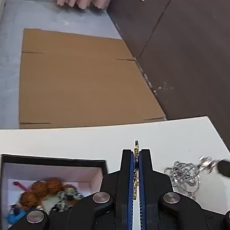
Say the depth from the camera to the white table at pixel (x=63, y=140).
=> I'd say 27.3 centimetres.
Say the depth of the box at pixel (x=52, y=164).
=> I'd say 19.6 centimetres.
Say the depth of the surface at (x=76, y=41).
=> I'd say 121.7 centimetres.
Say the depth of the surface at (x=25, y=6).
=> I'd say 129.8 centimetres.
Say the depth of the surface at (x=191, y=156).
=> I'd say 33.1 centimetres.
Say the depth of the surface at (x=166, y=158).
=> I'd say 31.2 centimetres.
